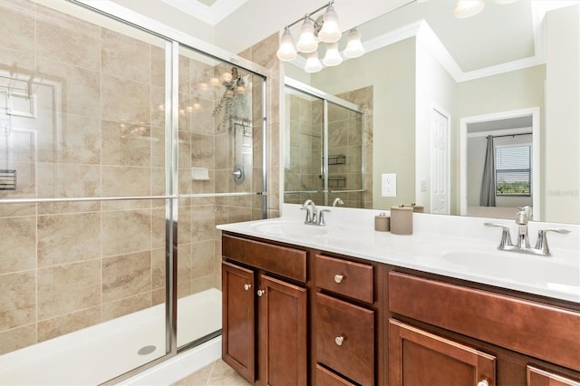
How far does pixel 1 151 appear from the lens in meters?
1.65

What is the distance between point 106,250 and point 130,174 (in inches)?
23.9

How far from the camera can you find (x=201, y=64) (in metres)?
2.08

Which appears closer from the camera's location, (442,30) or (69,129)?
(442,30)

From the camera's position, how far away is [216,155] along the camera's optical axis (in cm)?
238

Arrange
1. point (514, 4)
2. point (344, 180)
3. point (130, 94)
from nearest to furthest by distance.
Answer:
point (514, 4) → point (344, 180) → point (130, 94)

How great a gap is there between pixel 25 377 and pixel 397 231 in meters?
2.28

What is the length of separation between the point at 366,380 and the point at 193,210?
1806 mm

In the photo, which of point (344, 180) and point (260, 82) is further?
point (260, 82)

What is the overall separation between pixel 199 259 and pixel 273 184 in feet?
3.27

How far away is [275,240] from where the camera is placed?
1.28 meters

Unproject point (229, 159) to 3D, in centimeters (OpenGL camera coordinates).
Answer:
(-51, 29, -231)

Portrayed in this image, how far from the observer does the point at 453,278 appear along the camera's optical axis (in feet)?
2.52

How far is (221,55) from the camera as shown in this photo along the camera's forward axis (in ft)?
6.30

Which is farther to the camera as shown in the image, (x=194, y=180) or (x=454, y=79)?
(x=194, y=180)

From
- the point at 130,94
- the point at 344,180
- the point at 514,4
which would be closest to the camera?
the point at 514,4

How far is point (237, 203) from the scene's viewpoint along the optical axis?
2174mm

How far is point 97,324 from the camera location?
201 centimetres

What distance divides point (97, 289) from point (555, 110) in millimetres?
2875

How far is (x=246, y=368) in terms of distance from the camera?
141cm

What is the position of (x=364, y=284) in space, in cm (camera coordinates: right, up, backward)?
(26, -32, -95)

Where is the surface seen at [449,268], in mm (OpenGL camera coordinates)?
(455, -217, -774)

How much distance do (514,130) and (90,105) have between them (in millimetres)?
2556
